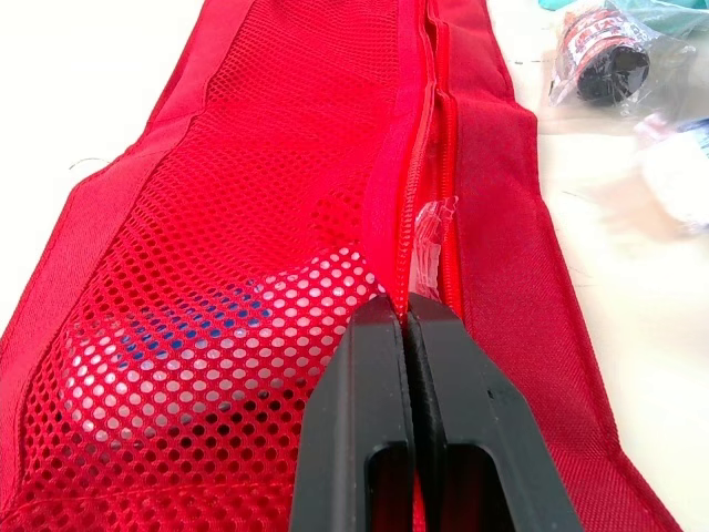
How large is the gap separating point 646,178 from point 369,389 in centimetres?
15.3

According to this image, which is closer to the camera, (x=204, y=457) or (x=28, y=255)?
(x=204, y=457)

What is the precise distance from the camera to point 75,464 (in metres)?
0.098

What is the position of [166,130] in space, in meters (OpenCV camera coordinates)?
(-0.080, -0.058, 0.183)

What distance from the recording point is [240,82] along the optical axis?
0.191 meters

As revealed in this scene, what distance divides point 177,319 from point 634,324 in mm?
131

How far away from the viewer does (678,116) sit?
0.574ft

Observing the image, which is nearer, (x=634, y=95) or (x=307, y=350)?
(x=307, y=350)

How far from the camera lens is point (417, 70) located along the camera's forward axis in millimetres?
184

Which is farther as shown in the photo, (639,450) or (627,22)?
(627,22)

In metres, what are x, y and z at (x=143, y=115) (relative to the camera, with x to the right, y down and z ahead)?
(-0.101, -0.072, 0.205)

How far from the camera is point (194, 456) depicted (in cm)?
9.7

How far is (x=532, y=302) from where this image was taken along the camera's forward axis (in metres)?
0.137

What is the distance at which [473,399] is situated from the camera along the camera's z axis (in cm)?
6.2

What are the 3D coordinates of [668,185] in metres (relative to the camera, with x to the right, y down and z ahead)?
(0.113, -0.030, 0.156)

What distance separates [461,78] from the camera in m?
0.186

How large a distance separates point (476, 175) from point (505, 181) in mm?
14

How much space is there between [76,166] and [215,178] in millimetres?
82

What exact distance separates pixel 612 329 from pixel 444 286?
5.1cm

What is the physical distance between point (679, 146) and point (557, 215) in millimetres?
60

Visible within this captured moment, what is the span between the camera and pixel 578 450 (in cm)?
11.1
